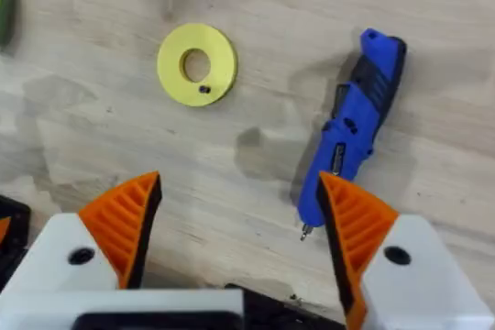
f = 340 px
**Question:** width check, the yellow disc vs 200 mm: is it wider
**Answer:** nope

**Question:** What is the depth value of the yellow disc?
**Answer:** The distance between the lens and the yellow disc is 360 mm.

